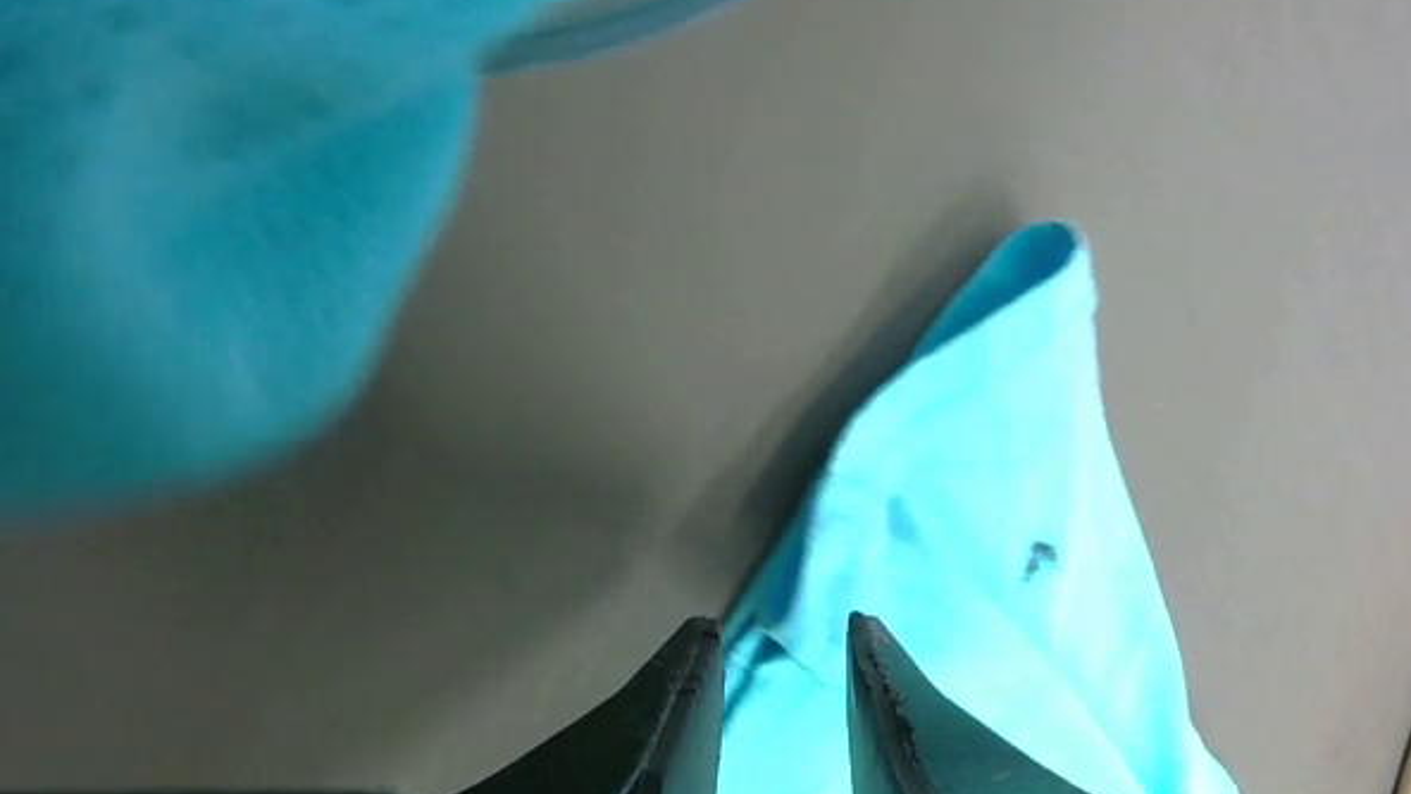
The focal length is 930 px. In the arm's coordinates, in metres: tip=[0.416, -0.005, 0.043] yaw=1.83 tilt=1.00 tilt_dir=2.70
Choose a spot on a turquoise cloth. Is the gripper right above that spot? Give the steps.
Turquoise cloth: at (234, 122)
Spot straight below the gripper: (679, 608)
Error right in the picture ≈ -0.067 m
Error up in the picture ≈ 0.072 m
Picture right, in the arm's axes = (cos(yaw), sin(yaw)) = (cos(1.83), sin(1.83)) = (-0.256, 0.967)
Picture up, in the arm's axes = (-sin(yaw), cos(yaw)) = (-0.967, -0.256)
Move = error right · picture right + error up · picture up = -0.067 · (-0.256, 0.967) + 0.072 · (-0.967, -0.256) = (-0.052, -0.083) m
New position = tip + move = (0.416, -0.005) + (-0.052, -0.083) = (0.364, -0.088) m
Distance to move = √((-0.052)² + (-0.083)²) = 0.098 m
Lined up (within 0.02 m)? 0.098 ≥ 0.02, so no
